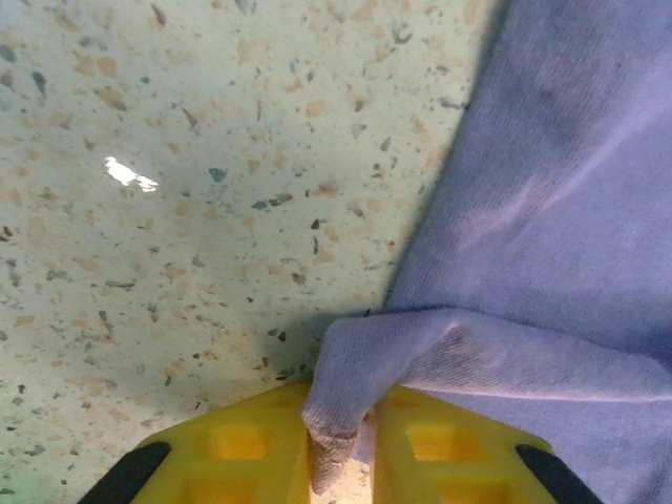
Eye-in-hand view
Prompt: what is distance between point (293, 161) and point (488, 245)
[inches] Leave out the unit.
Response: 1.5

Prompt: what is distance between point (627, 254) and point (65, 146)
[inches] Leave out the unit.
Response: 4.1

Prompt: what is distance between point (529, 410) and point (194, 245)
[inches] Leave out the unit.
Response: 3.4

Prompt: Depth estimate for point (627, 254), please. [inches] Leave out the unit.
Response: 3.1

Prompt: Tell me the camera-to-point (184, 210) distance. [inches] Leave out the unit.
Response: 2.8

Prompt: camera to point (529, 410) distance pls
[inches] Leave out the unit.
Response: 3.8

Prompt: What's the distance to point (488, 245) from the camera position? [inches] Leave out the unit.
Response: 2.9

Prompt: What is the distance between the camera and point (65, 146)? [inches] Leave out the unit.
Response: 2.5

